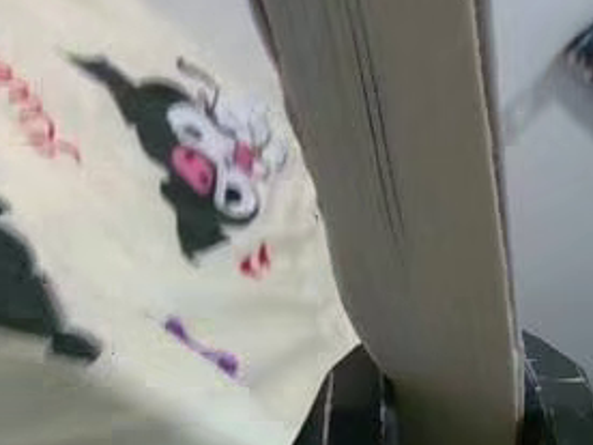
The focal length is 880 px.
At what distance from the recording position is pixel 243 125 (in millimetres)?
827

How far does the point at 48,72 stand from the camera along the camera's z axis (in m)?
0.663

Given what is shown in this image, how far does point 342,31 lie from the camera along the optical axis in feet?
0.234

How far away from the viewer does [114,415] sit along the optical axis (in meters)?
0.339

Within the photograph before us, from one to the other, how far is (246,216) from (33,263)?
0.360 metres

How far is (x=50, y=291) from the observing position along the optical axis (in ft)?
1.203

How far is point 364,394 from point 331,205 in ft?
0.066

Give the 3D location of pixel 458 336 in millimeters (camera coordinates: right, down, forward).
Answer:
(15, 10, 79)

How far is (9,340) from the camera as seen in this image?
1.135 feet

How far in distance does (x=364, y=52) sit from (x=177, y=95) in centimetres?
72.4

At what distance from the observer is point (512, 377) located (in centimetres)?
7.9

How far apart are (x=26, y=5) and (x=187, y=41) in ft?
0.487

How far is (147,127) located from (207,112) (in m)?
0.101

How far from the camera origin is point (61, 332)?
1.161 feet

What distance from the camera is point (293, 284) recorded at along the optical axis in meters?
0.721

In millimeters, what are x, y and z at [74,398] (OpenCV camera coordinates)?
(-83, 66, 338)

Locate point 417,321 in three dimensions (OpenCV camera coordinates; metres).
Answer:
(0.011, 0.009, 0.080)

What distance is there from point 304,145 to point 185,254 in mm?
545
